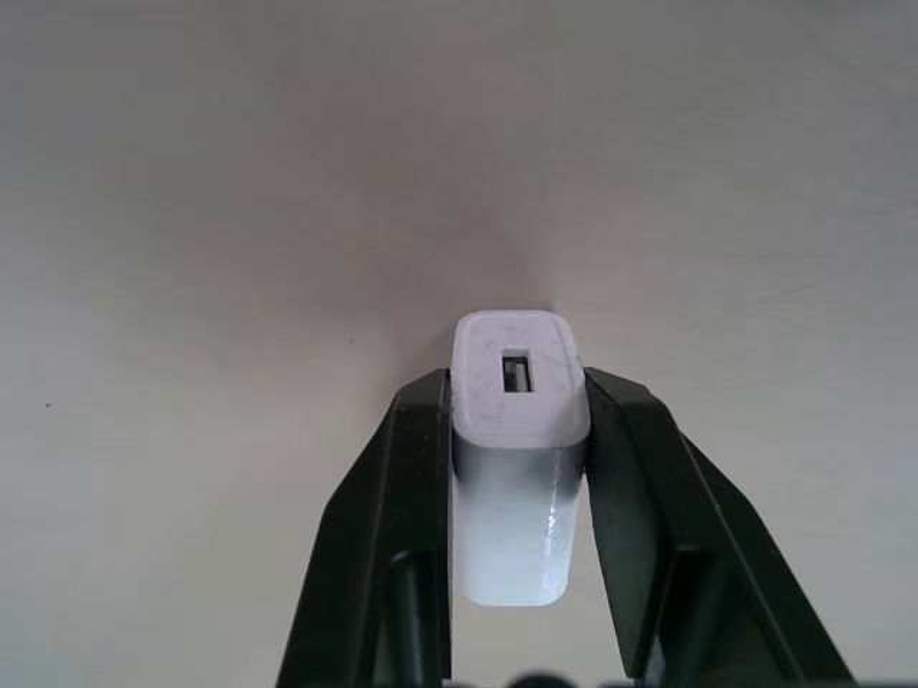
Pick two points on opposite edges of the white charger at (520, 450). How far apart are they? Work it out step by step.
Physical size ≈ 6.0 cm
Edge pixels: (520, 310), (520, 605)
Apparent size = 605 - 310 = 295 px
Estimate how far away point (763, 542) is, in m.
0.066
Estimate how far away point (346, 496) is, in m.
0.070
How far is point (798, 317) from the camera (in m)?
0.113
